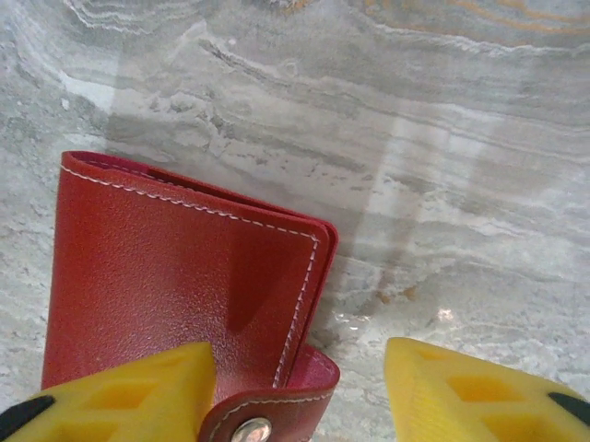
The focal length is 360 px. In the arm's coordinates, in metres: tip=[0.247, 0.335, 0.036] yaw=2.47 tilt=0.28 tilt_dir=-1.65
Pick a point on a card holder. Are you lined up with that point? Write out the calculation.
Card holder: at (175, 276)
Going straight down, the gripper lands at: (300, 357)
Offset right in the image ≈ -0.031 m
Offset up in the image ≈ 0.021 m
Image right, in the arm's axes = (cos(yaw), sin(yaw)) = (cos(2.47), sin(2.47)) = (-0.783, 0.622)
Image up, in the arm's axes = (-sin(yaw), cos(yaw)) = (-0.622, -0.783)
Move = offset right · image right + offset up · image up = -0.031 · (-0.783, 0.622) + 0.021 · (-0.622, -0.783) = (0.011, -0.036) m
Target = tip + move = (0.247, 0.335) + (0.011, -0.036) = (0.258, 0.299) m
Length of the move = √(0.011² + (-0.036)²) = 0.038 m
Lined up (within 0.02 m)? 0.038 ≥ 0.02, so no
